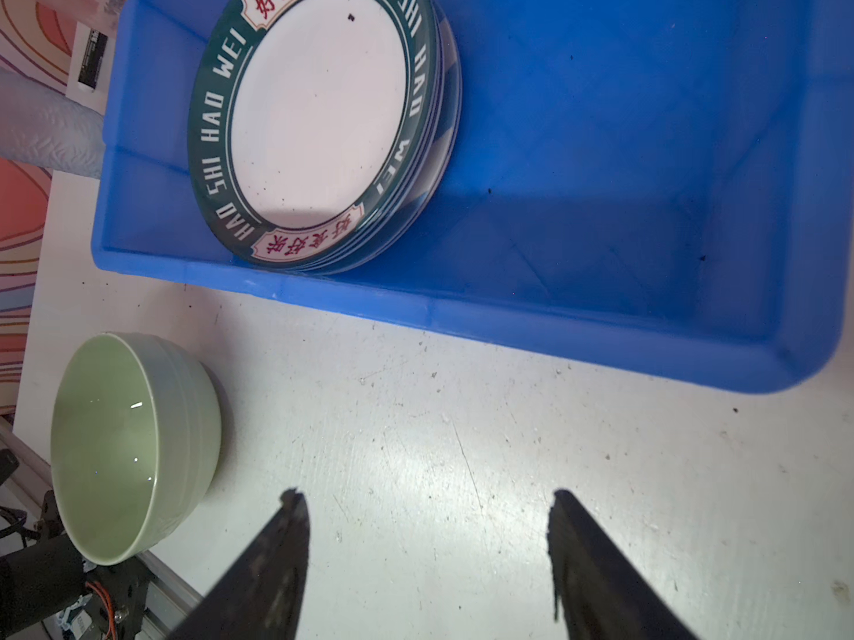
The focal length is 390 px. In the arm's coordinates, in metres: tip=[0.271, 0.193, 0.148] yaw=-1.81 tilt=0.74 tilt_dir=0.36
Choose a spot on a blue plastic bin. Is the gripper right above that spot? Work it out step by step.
Blue plastic bin: pixel (632, 230)
Going straight down, the gripper lands at: (538, 418)
Error right in the image ≈ 0.051 m
Error up in the image ≈ 0.090 m
Image right, in the arm's axes = (cos(yaw), sin(yaw)) = (cos(-1.81), sin(-1.81)) = (-0.237, -0.972)
Image up, in the arm's axes = (-sin(yaw), cos(yaw)) = (0.972, -0.237)
Move = error right * image right + error up * image up = 0.051 * (-0.237, -0.972) + 0.090 * (0.972, -0.237) = (0.075, -0.071) m
New position = tip + move = (0.271, 0.193) + (0.075, -0.071) = (0.346, 0.122) m
Distance to move = sqrt(0.075^2 + (-0.071)^2) = 0.103 m
Lined up (within 0.02 m)? 0.103 >= 0.02, so no
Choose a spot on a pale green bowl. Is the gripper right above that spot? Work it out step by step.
Pale green bowl: pixel (137, 414)
Going straight down, the gripper lands at: (538, 418)
Error right in the image ≈ -0.363 m
Error up in the image ≈ -0.023 m
Image right, in the arm's axes = (cos(yaw), sin(yaw)) = (cos(-1.81), sin(-1.81)) = (-0.237, -0.972)
Image up, in the arm's axes = (-sin(yaw), cos(yaw)) = (0.972, -0.237)
Move = error right * image right + error up * image up = -0.363 * (-0.237, -0.972) + (-0.023) * (0.972, -0.237) = (0.064, 0.358) m
New position = tip + move = (0.271, 0.193) + (0.064, 0.358) = (0.335, 0.551) m
Distance to move = sqrt(0.064^2 + 0.358^2) = 0.364 m
Lined up (within 0.02 m)? 0.364 >= 0.02, so no
